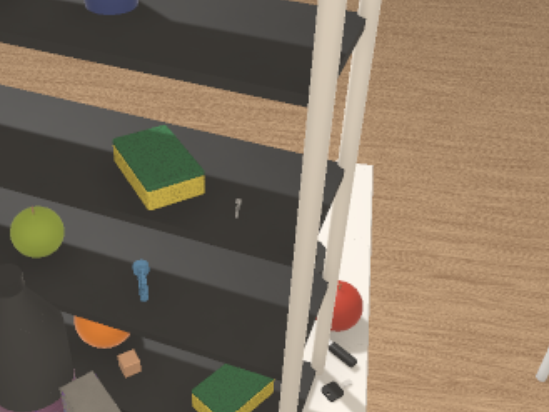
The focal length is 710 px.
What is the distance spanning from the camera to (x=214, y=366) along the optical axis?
37.84 inches

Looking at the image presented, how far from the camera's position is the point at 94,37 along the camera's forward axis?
1.940 feet

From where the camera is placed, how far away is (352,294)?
1.005m

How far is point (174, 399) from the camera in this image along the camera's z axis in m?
0.917

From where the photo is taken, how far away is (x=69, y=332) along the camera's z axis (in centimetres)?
99.0

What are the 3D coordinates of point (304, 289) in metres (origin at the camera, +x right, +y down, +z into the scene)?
(0.027, 0.076, 0.649)

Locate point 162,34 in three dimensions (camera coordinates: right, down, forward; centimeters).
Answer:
(-9.5, -14.6, 60.2)

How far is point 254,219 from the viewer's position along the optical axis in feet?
2.234

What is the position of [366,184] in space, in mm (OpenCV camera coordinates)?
(167, -40, 1309)

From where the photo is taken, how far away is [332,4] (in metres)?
0.476

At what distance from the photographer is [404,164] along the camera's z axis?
2.828m

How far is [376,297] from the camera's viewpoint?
2.262 metres
